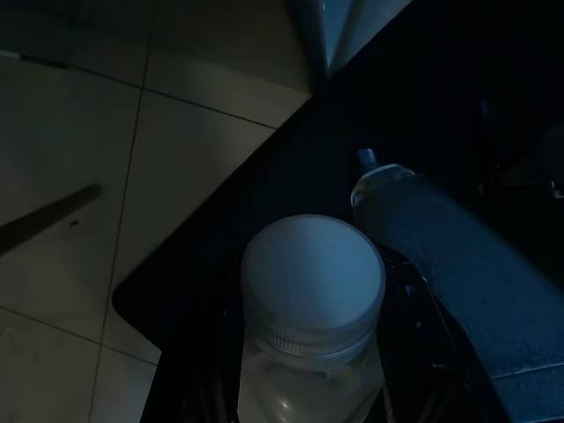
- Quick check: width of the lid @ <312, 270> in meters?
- The lid @ <312, 270> measures 0.031 m across.
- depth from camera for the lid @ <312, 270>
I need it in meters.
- The distance between the lens and the lid @ <312, 270> is 0.081 m.
